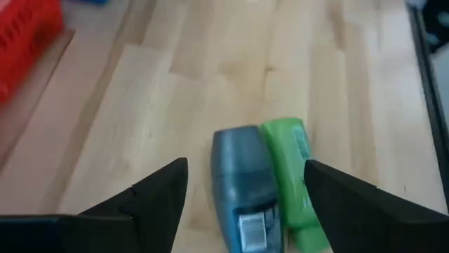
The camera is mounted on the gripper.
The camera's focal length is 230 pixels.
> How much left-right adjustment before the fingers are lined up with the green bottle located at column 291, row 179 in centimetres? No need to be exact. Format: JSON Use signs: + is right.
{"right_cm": 4}
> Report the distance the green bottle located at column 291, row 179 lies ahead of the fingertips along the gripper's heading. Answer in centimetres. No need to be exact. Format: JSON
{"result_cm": 6}
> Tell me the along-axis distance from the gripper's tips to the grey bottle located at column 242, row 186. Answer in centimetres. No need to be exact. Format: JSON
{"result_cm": 4}
